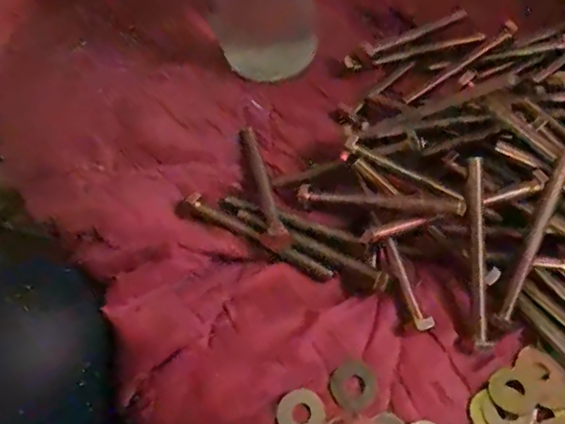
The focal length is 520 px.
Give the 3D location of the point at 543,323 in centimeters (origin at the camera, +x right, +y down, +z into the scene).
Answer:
(14.5, 6.2, 27.7)

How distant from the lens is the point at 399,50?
1.226 ft

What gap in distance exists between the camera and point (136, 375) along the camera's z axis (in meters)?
0.29

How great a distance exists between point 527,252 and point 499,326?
4.4 centimetres

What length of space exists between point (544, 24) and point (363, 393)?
311 mm

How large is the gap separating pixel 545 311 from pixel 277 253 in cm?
15.5

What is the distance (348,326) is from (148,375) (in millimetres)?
112

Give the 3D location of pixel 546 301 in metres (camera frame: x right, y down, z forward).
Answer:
(0.149, 0.051, 0.281)

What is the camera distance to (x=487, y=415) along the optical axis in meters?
0.26

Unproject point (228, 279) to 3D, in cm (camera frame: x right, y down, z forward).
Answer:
(-3.0, 3.9, 30.0)

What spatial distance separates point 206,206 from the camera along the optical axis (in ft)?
1.04

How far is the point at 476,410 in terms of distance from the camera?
0.852 ft

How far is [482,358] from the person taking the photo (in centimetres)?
27.1

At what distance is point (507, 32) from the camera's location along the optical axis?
365mm

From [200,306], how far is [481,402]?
15.9 centimetres

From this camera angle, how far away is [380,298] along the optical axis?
0.927ft

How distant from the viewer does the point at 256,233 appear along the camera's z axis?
0.31 metres

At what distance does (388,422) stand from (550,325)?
0.10 metres
